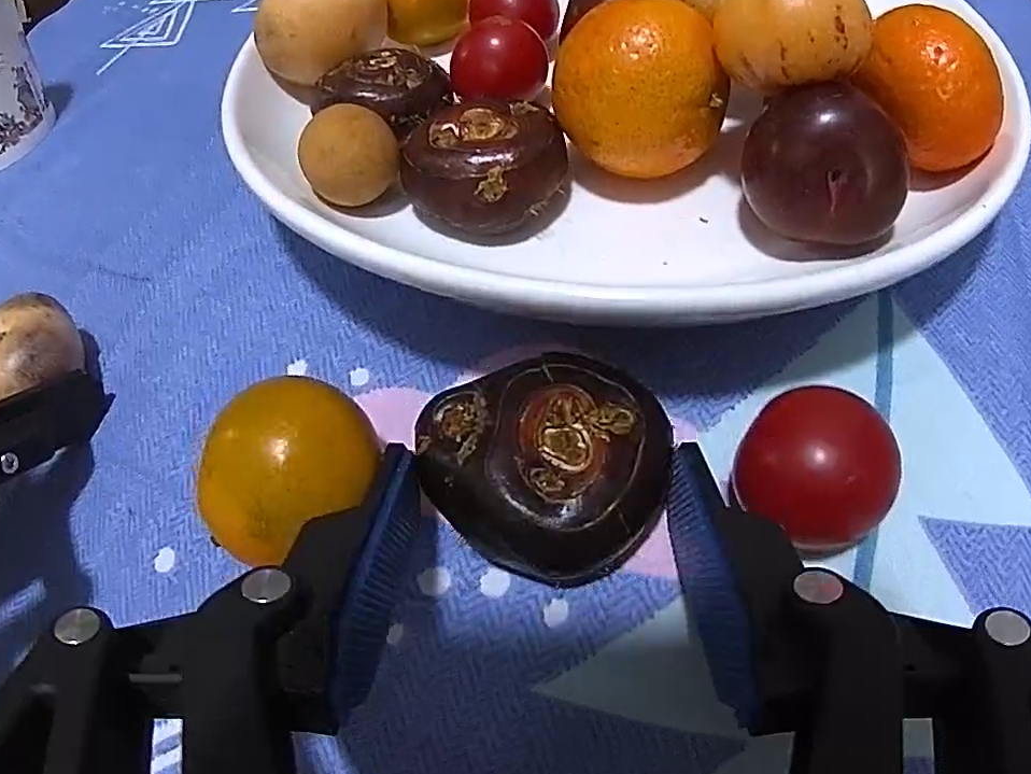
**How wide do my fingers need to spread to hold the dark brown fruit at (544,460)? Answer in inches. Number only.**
1.7

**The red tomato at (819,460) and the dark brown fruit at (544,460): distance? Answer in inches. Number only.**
1.9

